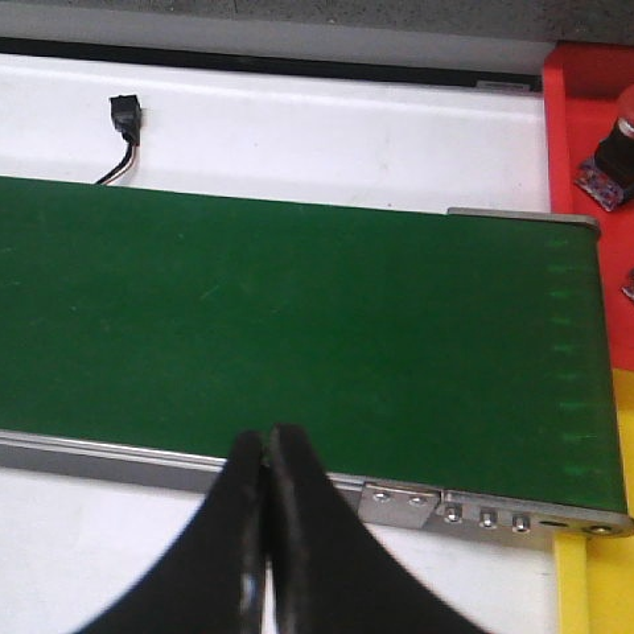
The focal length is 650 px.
how much up/down does the arm need to go, in the end effector's frame, to face the red tray at 584,75 straight on
In inches, please. Round it. Return JSON. Count down as positive. Answer: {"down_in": -2}
gripper pushed 21 inches where it points... still short of the small black connector at 124,106? Return JSON. Answer: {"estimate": false}
how much sideways and how much vertical for the gripper to target the yellow tray at 610,581
In inches, please. Round it. Return JSON. Use signs: + is left and down. Answer: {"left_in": -6, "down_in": 7}
Determine the axial distance between the fingertips and the yellow tray at 610,581. In inches, please. Round it. Return JSON. Answer: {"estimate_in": 6}
What advance is still needed to bring the fingertips level with the red tray at 584,75, in inches? Round it. Return JSON. Answer: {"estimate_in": 15}
sideways and vertical correction to aim the gripper at the small black connector at 124,106, in inches? Round it. Return JSON. Use signs: + is left and down. Answer: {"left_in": 4, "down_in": -1}
From the jaws, how far left or right is the red tray at 584,75, in inches? Round it. Return JSON. Count left as positive. Answer: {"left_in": -8}
